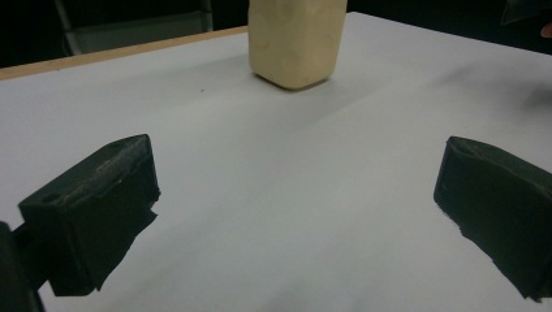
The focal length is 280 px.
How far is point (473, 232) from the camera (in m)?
0.07
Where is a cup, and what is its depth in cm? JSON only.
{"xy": [296, 39], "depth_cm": 26.5}
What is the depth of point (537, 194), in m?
0.06
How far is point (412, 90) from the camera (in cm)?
32.7
